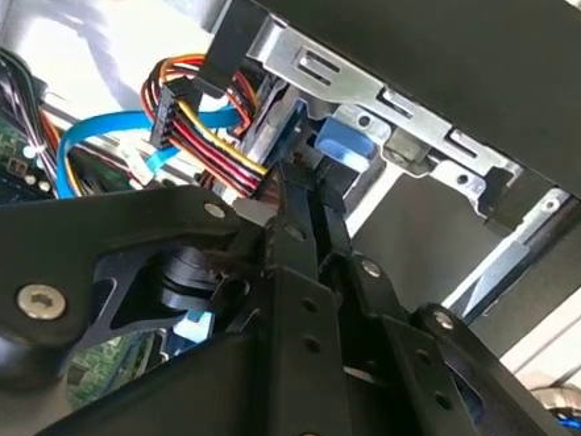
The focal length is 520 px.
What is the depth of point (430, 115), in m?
0.137
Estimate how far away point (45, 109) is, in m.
0.321
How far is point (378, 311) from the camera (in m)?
0.114
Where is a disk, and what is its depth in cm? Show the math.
Location: (340, 146)
Edge pixels: (317, 129), (372, 158)
Size in pixels = √((372 - 317)² + (158 - 129)²) = 62 px
True size ≈ 1.8 cm
Depth = focal length · true size / size in pixels = 520 · 1.8 / 62 = 15.1 cm
